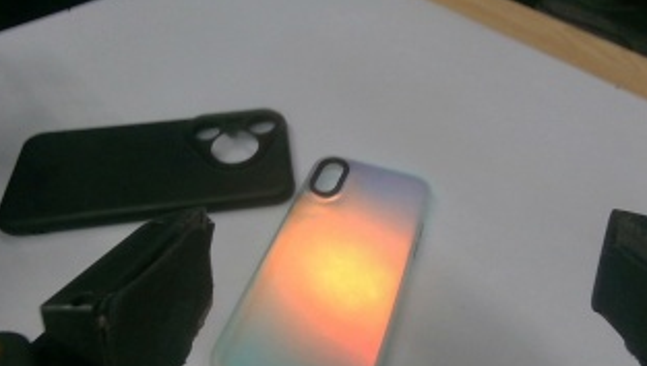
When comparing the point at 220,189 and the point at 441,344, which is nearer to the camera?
the point at 441,344

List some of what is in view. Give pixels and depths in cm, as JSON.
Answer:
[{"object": "iridescent case", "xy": [327, 278], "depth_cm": 23.3}, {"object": "black case", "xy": [141, 170], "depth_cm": 27.6}]

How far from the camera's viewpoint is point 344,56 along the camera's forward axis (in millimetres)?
367

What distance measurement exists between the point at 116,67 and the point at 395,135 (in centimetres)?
22.1

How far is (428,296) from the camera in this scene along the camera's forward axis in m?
0.23

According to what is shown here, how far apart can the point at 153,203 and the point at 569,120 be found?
0.928 feet

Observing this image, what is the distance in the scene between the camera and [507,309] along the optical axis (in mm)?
220

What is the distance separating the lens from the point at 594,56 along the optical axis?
399mm

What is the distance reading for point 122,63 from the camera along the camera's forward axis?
364 mm

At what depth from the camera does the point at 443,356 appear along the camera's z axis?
0.20 m

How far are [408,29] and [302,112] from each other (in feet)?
0.46

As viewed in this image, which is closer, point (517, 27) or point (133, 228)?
point (133, 228)

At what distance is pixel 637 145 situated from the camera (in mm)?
295

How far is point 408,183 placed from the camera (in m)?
0.27

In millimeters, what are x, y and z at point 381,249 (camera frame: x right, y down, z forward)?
(32, 36, 242)

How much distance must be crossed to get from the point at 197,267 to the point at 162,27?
36.4 centimetres

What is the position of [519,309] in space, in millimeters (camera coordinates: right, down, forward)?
(100, 64, 219)
